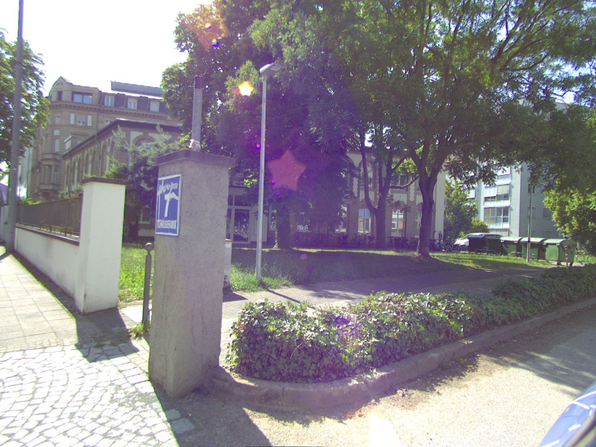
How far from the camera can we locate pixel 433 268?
41.4ft

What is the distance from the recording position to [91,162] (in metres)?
30.8

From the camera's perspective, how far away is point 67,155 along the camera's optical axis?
37619mm

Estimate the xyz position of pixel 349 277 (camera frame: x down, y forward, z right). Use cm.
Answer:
(137, 977, 135)

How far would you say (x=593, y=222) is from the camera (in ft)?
111

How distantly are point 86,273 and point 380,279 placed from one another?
703cm

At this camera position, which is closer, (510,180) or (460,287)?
(460,287)

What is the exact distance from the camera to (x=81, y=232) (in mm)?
5561

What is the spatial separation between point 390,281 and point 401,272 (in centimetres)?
213

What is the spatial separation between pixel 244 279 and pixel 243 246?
13.2 meters

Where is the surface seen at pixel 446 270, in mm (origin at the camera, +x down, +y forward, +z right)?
(1527, 12526, 4936)

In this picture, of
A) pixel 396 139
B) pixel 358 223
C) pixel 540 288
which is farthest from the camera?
pixel 358 223

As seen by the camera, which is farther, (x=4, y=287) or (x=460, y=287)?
(x=460, y=287)

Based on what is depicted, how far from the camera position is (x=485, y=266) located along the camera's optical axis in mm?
14654

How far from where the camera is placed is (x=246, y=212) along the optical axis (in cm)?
2786

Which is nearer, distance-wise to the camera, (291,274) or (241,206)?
(291,274)

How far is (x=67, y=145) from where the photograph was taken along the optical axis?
37983 mm

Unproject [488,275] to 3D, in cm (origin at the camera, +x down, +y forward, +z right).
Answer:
(154, 1151, 584)

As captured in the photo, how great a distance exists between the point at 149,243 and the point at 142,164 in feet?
13.5

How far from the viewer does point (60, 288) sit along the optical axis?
700cm

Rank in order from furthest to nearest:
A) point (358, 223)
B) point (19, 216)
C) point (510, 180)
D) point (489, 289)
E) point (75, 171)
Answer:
point (510, 180) > point (75, 171) > point (358, 223) > point (19, 216) > point (489, 289)

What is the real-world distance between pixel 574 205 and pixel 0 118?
4678 centimetres

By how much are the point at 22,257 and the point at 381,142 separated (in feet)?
39.4
